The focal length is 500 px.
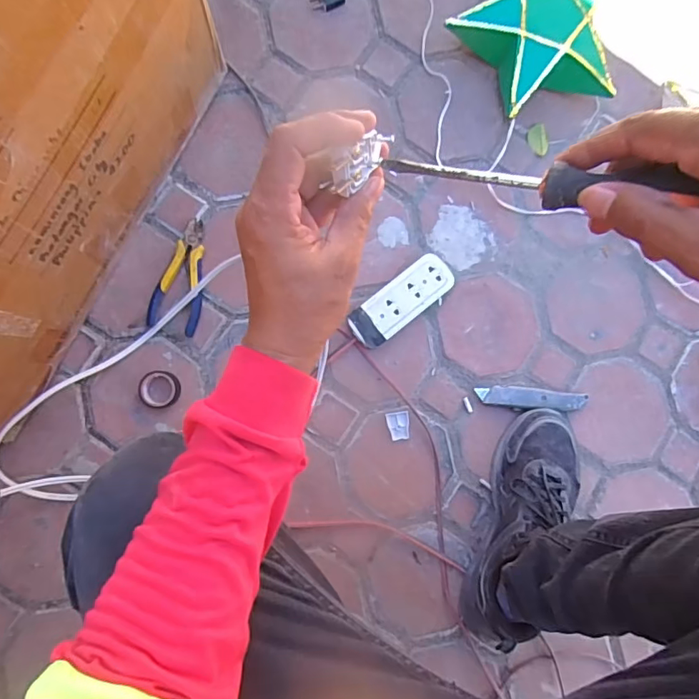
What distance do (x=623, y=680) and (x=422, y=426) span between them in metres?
0.37

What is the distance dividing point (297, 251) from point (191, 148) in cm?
53.2

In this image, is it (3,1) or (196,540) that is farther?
(3,1)

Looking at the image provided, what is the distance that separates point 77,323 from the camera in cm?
66.2

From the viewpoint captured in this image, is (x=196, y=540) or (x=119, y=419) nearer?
(x=196, y=540)

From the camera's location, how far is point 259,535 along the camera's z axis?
314 millimetres

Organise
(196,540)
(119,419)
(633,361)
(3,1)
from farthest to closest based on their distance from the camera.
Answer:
1. (633,361)
2. (119,419)
3. (3,1)
4. (196,540)

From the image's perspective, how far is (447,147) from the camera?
732mm

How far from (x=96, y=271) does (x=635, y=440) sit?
2.562 feet

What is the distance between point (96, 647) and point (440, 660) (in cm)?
55.2

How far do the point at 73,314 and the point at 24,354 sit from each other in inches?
3.26

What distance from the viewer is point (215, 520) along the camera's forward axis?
288mm

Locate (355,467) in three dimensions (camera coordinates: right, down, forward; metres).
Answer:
(0.008, 0.163, 0.692)

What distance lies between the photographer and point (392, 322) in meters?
0.69

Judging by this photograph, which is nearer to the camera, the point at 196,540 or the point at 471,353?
the point at 196,540

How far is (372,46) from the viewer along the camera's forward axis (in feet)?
2.40

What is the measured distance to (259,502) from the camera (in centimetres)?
30.0

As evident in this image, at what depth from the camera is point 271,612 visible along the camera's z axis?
1.185ft

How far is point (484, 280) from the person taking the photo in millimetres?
728

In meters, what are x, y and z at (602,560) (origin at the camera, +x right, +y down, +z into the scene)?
(0.239, 0.200, 0.476)

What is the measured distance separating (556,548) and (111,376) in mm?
585

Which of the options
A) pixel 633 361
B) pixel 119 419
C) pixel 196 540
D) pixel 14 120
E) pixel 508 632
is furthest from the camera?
pixel 633 361

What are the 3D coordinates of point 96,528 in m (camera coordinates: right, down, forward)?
(-0.187, 0.132, 0.370)
